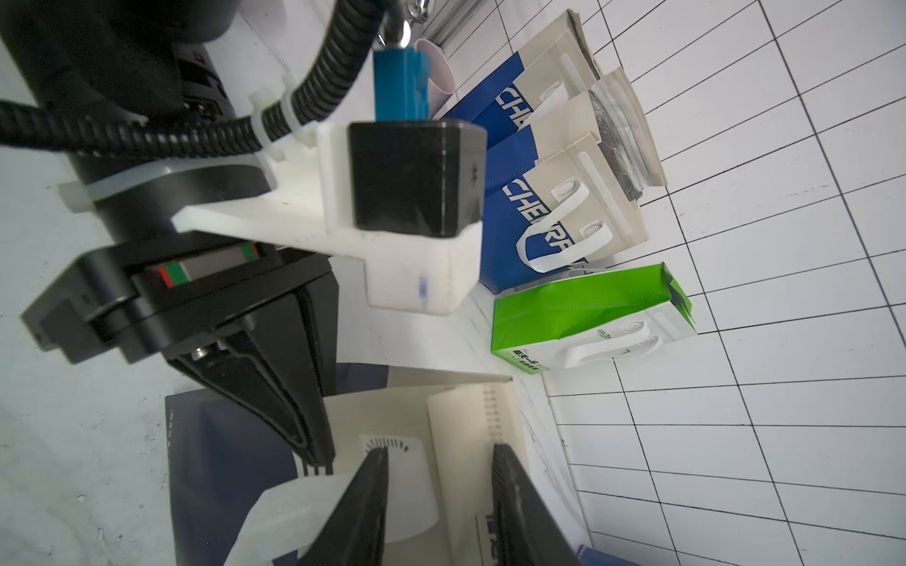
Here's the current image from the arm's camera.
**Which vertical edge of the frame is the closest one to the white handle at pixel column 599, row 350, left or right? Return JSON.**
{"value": "right"}

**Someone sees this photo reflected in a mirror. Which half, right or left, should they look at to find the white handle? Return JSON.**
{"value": "left"}

